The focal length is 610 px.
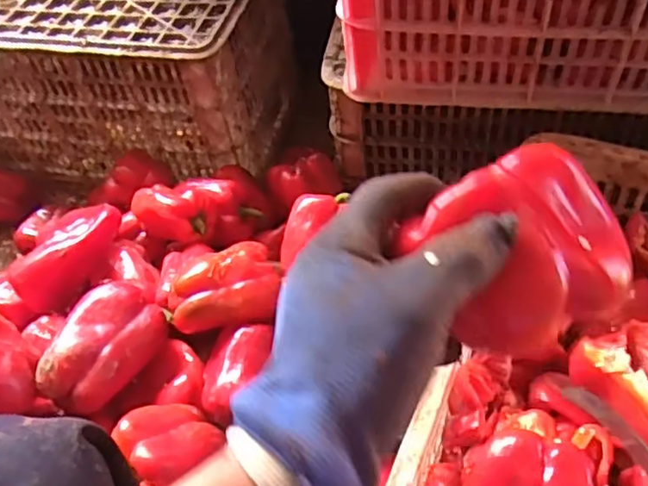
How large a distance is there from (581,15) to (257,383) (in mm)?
492

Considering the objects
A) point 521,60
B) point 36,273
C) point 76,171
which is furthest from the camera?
point 76,171

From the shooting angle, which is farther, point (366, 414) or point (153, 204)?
point (153, 204)

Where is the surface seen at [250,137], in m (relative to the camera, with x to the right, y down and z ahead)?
(-0.110, -0.158, 0.925)

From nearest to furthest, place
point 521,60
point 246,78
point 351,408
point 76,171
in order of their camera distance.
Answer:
1. point 351,408
2. point 521,60
3. point 246,78
4. point 76,171

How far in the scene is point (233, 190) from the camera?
31.51 inches

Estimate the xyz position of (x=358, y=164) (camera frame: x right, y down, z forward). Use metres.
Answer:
(0.045, -0.104, 0.811)

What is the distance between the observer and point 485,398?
0.44 m

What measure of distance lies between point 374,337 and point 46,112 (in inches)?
33.43

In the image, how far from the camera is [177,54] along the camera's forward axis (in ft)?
2.59

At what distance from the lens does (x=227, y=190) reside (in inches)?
31.34

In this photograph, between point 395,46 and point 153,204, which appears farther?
point 153,204

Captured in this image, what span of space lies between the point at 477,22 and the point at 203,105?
1.301 feet

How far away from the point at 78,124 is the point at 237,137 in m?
0.25

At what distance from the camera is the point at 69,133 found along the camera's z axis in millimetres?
952

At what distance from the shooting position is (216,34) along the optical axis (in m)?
0.80

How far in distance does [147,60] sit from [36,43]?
0.561 feet

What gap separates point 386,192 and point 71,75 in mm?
720

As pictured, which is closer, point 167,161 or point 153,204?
point 153,204

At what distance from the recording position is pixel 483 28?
1.950 feet

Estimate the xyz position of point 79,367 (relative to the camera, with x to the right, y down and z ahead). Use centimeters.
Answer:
(-22.1, 11.3, 56.4)

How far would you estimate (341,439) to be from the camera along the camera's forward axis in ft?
0.72

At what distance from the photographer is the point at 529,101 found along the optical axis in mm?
645
